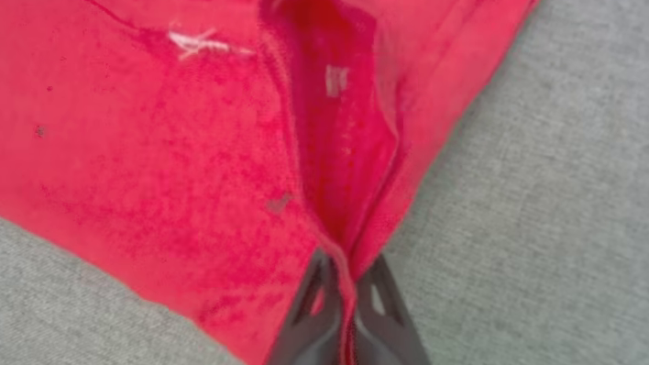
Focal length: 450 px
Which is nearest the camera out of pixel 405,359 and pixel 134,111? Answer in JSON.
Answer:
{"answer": "pixel 405,359"}
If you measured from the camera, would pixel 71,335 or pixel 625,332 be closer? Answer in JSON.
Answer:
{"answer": "pixel 625,332"}
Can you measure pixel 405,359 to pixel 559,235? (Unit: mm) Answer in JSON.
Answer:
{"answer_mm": 75}
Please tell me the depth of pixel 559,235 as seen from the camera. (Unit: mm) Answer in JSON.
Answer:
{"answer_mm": 122}
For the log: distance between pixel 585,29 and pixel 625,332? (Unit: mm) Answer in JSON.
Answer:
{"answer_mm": 88}
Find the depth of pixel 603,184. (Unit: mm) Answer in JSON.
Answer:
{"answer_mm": 123}
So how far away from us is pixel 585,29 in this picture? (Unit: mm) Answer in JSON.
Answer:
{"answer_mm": 132}
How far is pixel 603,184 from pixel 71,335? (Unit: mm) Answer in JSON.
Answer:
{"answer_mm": 165}
